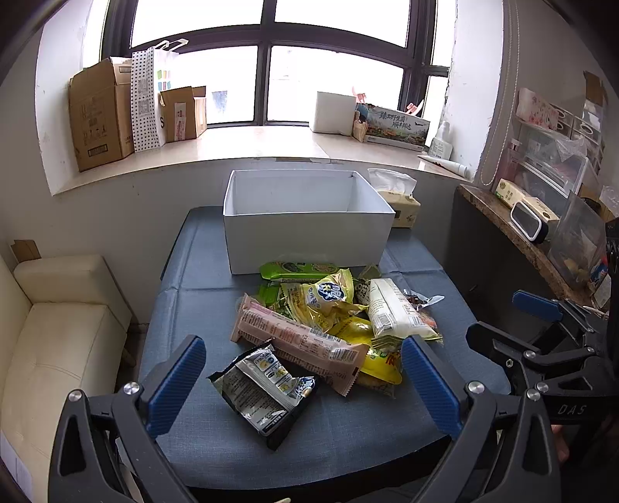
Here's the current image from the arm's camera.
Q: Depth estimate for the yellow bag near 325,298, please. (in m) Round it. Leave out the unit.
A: 0.30
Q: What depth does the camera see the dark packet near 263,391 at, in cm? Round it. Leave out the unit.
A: 23
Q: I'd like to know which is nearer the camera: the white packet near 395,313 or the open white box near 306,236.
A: white packet
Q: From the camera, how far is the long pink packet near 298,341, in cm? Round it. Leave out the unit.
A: 28
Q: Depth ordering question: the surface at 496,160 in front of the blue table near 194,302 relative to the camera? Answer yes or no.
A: No.
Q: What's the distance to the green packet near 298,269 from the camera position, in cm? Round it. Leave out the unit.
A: 39
